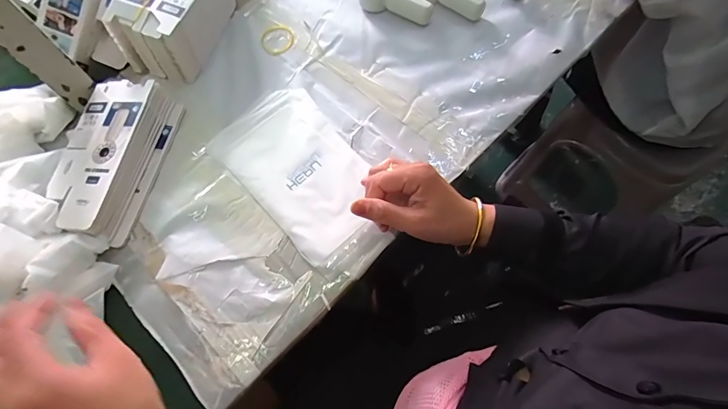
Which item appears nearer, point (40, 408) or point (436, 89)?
point (40, 408)

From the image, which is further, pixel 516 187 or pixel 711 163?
pixel 516 187

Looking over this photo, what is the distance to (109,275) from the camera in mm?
421

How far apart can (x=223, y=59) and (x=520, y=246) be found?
0.459 metres

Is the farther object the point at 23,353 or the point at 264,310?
the point at 264,310

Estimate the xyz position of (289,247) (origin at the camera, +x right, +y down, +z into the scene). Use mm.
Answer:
(-83, 48, 441)

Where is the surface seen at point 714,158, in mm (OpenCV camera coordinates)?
(643, -85, 726)

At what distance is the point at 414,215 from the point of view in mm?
380

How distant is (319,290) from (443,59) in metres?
0.345

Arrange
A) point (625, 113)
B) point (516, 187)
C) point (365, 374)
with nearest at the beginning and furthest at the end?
point (365, 374) → point (625, 113) → point (516, 187)

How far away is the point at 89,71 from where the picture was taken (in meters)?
0.559

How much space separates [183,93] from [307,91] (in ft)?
0.550

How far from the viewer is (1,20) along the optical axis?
399 mm

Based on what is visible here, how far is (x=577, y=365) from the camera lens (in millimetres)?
270

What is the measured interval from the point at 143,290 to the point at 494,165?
1.087m

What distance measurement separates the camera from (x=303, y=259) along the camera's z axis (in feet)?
1.427

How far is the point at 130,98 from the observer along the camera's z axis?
1.578ft

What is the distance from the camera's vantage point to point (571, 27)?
0.543m

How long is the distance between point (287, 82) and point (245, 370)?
356 mm

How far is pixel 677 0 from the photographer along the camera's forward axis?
1.727 ft

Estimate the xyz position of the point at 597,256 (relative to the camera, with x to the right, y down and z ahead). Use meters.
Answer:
(0.229, 0.051, 0.388)

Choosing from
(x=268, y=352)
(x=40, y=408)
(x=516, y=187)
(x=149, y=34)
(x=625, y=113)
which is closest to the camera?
(x=40, y=408)

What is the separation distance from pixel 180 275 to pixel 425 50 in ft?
1.385
